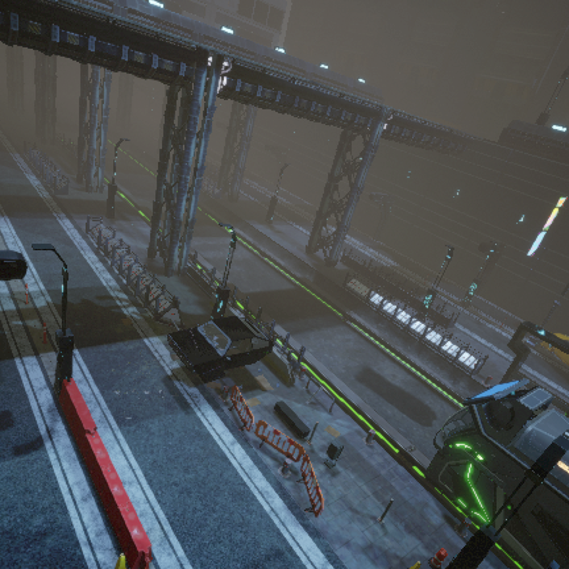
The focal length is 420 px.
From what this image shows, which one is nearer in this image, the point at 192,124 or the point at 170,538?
the point at 170,538

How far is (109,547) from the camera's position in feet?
34.4

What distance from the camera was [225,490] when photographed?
1295 cm

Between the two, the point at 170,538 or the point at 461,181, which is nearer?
the point at 170,538

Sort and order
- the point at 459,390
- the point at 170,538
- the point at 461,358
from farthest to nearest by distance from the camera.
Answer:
the point at 461,358
the point at 459,390
the point at 170,538

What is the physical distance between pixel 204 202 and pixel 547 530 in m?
38.6

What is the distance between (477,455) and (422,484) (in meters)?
4.01

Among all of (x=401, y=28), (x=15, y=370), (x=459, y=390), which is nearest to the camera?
(x=15, y=370)

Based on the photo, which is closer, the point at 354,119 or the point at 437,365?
the point at 437,365

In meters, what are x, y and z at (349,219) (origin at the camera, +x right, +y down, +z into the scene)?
(4.98, -4.88, 32.83)

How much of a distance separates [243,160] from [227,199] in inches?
175

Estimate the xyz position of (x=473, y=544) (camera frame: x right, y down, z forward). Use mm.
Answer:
(5243, 7241, 11290)

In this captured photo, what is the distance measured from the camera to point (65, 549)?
10134 millimetres

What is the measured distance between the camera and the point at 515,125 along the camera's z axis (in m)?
36.1

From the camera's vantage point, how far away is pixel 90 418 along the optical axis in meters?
12.9

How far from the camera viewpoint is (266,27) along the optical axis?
211 ft

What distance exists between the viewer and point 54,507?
36.2 ft

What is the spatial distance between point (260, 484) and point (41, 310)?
503 inches

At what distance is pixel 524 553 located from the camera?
13.1 m

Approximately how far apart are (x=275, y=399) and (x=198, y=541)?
279 inches

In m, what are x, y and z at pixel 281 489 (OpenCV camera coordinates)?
(-0.11, 6.84, 13.56)

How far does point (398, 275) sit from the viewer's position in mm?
37085

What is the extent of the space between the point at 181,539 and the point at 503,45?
58.2 meters
